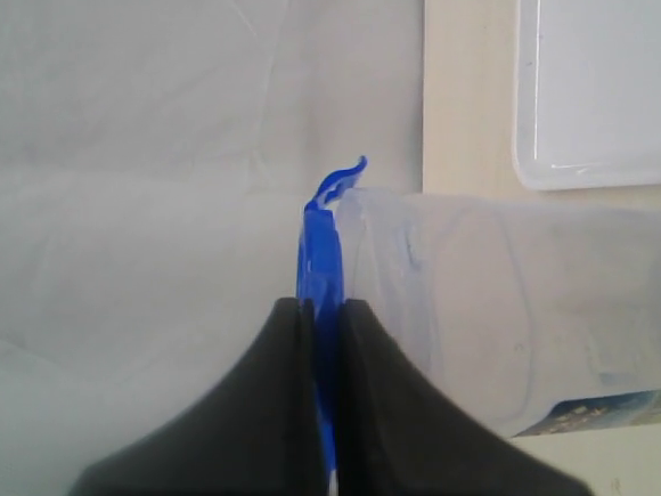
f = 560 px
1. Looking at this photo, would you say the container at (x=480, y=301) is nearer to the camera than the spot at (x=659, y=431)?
Yes.
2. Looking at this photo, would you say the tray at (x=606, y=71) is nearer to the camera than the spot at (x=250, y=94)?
Yes.
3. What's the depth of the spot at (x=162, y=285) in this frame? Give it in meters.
Its depth is about 0.564m.
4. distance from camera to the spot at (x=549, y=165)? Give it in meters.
The camera is 0.358m from the spot at (x=549, y=165).
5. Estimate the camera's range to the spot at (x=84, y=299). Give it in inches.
21.7in.
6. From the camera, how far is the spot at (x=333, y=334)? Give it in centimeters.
The depth is 10.1cm.
